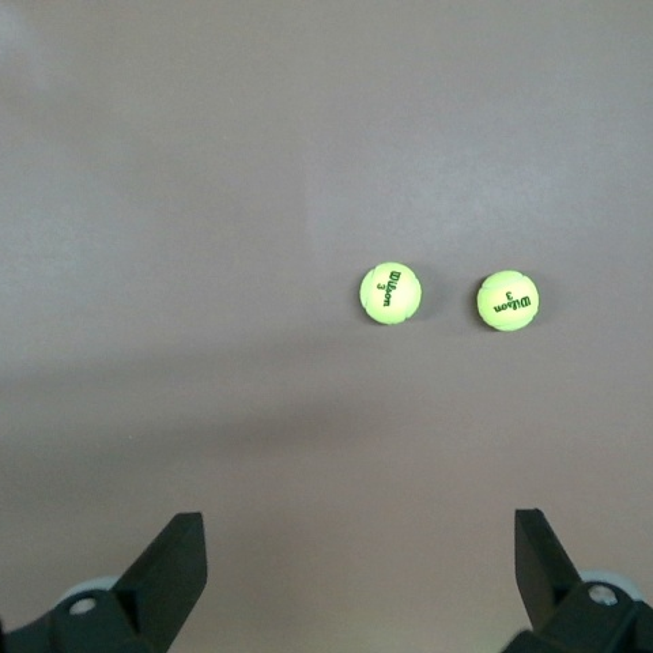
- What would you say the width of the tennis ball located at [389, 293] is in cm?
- About 6.6 centimeters
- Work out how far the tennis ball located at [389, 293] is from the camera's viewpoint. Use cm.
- About 56.8 centimeters
